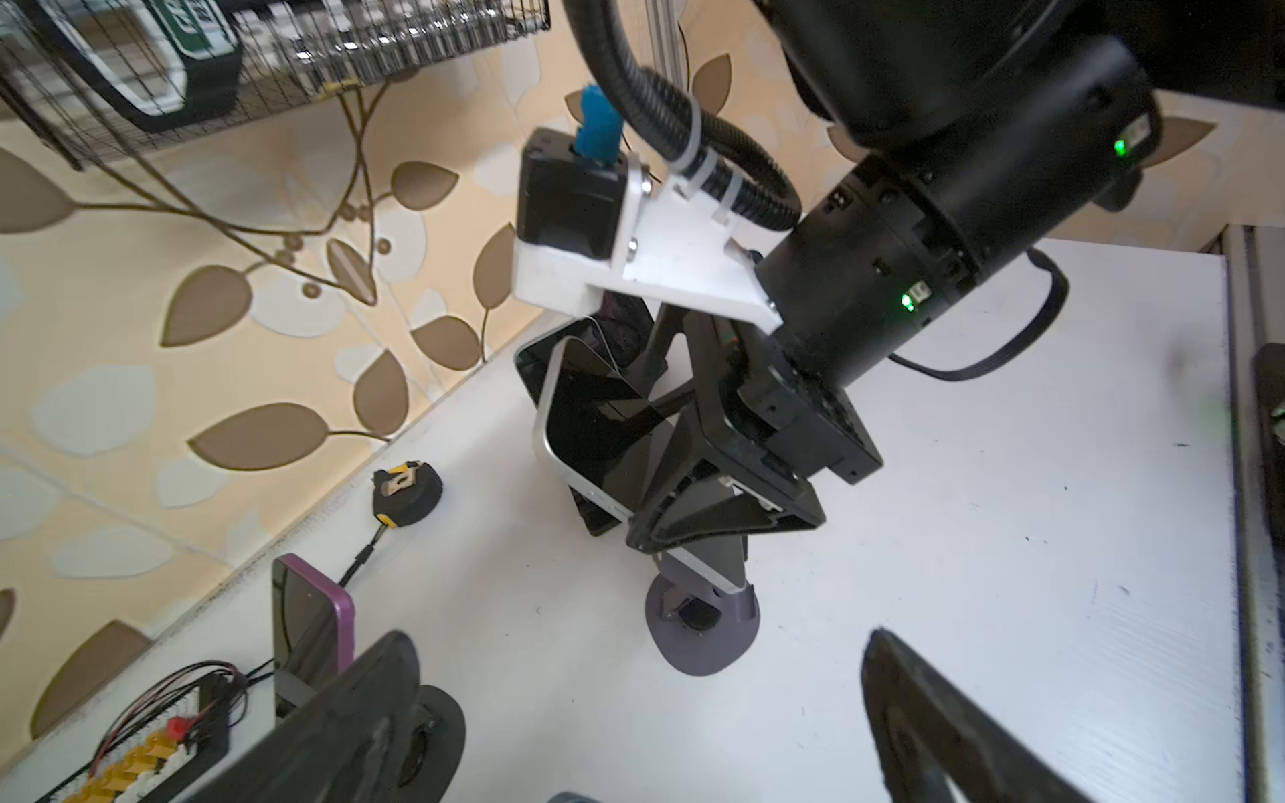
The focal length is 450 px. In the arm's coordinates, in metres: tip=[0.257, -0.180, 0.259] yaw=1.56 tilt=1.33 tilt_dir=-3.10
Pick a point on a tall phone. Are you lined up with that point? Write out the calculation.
Tall phone: at (604, 433)
Spot straight below the gripper: below the image
Offset right in the image ≈ -0.024 m
Offset up in the image ≈ 0.108 m
Image right, in the arm's axes = (cos(yaw), sin(yaw)) = (cos(1.56), sin(1.56)) = (0.011, 1.000)
Image up, in the arm's axes = (-sin(yaw), cos(yaw)) = (-1.000, 0.011)
Move = offset right × image right + offset up × image up = -0.024 × (0.011, 1.000) + 0.108 × (-1.000, 0.011) = (-0.108, -0.023) m
New position = tip + move = (0.257, -0.180) + (-0.108, -0.023) = (0.149, -0.203) m
Length of the move = √((-0.108)² + (-0.023)²) = 0.110 m
Lined up (within 0.02 m)? 0.110 ≥ 0.02, so no
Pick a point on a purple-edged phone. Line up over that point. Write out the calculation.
Purple-edged phone: at (310, 600)
Spot straight below the gripper: below the image
Offset right in the image ≈ -0.197 m
Offset up in the image ≈ 0.078 m
Image right, in the arm's axes = (cos(yaw), sin(yaw)) = (cos(1.56), sin(1.56)) = (0.011, 1.000)
Image up, in the arm's axes = (-sin(yaw), cos(yaw)) = (-1.000, 0.011)
Move = offset right × image right + offset up × image up = -0.197 × (0.011, 1.000) + 0.078 × (-1.000, 0.011) = (-0.080, -0.196) m
New position = tip + move = (0.257, -0.180) + (-0.080, -0.196) = (0.177, -0.376) m
Length of the move = √((-0.080)² + (-0.196)²) = 0.212 m
Lined up already (within 0.02 m)? 0.212 ≥ 0.02, so no
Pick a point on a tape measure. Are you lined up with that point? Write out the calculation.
Tape measure: at (408, 486)
Spot straight below the gripper: below the image
Offset right in the image ≈ -0.285 m
Offset up in the image ≈ 0.255 m
Image right, in the arm's axes = (cos(yaw), sin(yaw)) = (cos(1.56), sin(1.56)) = (0.011, 1.000)
Image up, in the arm's axes = (-sin(yaw), cos(yaw)) = (-1.000, 0.011)
Move = offset right × image right + offset up × image up = -0.285 × (0.011, 1.000) + 0.255 × (-1.000, 0.011) = (-0.258, -0.282) m
New position = tip + move = (0.257, -0.180) + (-0.258, -0.282) = (-0.001, -0.462) m
Length of the move = √((-0.258)² + (-0.282)²) = 0.382 m
Lined up (within 0.02 m)? 0.382 ≥ 0.02, so no
